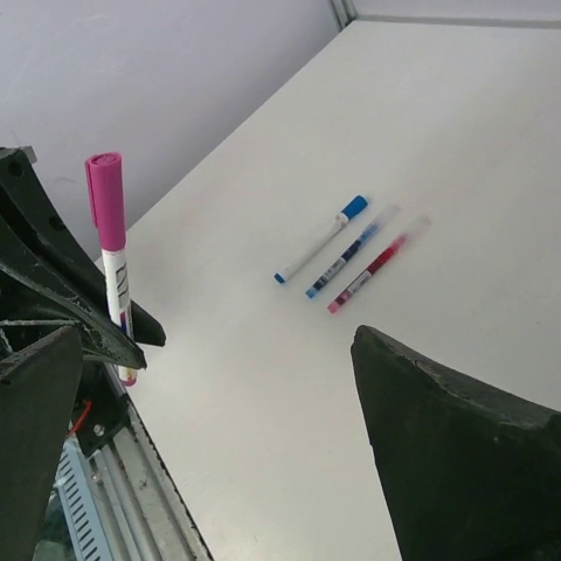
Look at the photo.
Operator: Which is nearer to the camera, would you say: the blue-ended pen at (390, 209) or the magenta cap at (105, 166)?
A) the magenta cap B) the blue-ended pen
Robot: A)
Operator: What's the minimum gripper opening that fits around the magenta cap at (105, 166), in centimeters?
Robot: 1.3 cm
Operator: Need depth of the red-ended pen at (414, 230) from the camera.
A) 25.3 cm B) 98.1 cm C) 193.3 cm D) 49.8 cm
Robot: D)
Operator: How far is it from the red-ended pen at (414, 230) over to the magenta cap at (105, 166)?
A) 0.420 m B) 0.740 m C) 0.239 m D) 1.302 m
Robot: A)
